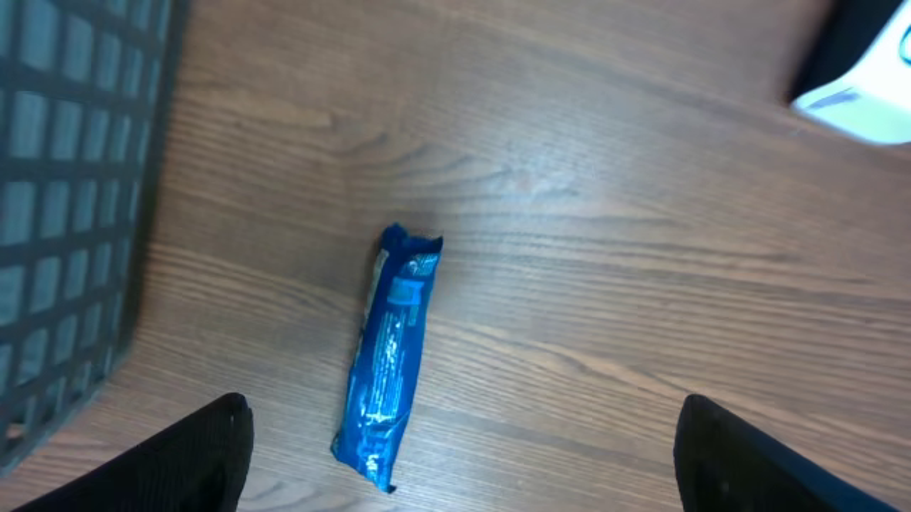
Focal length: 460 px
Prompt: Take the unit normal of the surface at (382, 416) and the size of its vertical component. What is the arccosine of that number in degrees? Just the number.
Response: 7

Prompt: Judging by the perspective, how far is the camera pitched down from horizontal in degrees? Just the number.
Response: 81

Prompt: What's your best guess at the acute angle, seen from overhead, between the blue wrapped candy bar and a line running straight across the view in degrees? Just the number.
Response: 77

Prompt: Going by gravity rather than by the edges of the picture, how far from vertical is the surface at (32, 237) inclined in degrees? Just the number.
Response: 6

